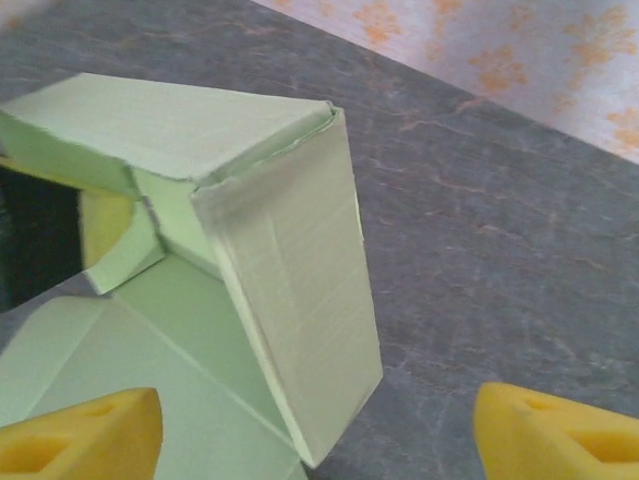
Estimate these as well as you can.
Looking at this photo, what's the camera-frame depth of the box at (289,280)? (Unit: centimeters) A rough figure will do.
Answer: 10 centimetres
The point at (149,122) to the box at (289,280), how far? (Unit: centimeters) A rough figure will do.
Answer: 6 centimetres
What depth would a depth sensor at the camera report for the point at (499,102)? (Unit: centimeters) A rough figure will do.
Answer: 46 centimetres
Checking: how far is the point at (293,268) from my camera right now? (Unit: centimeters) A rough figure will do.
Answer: 10 centimetres
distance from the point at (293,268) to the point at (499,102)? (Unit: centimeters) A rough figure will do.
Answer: 44 centimetres
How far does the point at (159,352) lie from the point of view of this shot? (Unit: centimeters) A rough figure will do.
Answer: 19 centimetres
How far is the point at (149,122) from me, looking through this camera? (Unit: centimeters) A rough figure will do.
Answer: 11 centimetres
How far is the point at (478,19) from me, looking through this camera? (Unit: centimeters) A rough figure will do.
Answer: 41 centimetres
